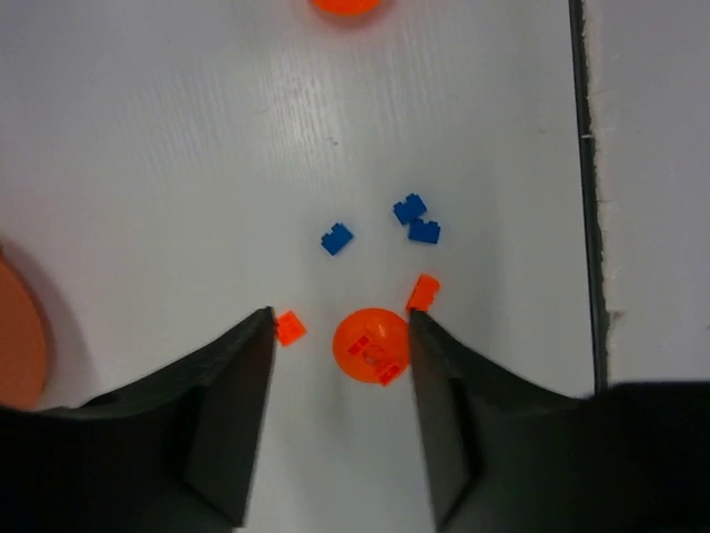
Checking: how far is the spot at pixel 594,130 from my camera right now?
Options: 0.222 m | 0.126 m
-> 0.222 m
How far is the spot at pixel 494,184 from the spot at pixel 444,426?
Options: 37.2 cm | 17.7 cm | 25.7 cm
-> 17.7 cm
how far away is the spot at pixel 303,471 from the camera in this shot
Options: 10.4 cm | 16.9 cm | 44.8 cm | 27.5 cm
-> 27.5 cm
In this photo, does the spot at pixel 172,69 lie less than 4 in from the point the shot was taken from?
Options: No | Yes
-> No
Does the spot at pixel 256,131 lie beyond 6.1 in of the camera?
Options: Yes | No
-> Yes
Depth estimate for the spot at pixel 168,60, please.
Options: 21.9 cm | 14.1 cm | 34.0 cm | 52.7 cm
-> 21.9 cm
